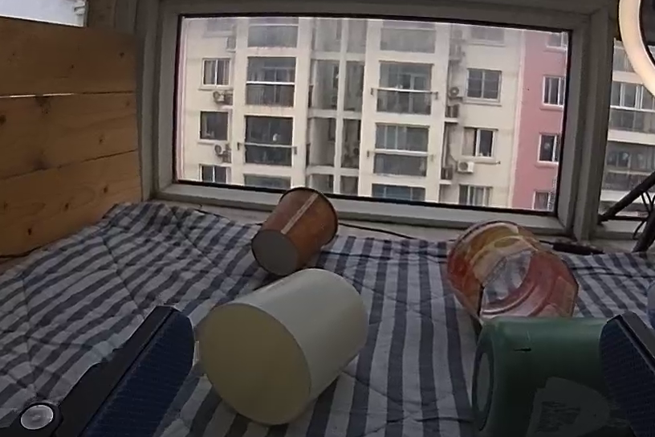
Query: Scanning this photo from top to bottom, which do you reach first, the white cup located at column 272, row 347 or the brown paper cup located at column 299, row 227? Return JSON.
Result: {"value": "the brown paper cup"}
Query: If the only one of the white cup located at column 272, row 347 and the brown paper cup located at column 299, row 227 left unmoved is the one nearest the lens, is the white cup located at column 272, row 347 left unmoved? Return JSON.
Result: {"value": "yes"}
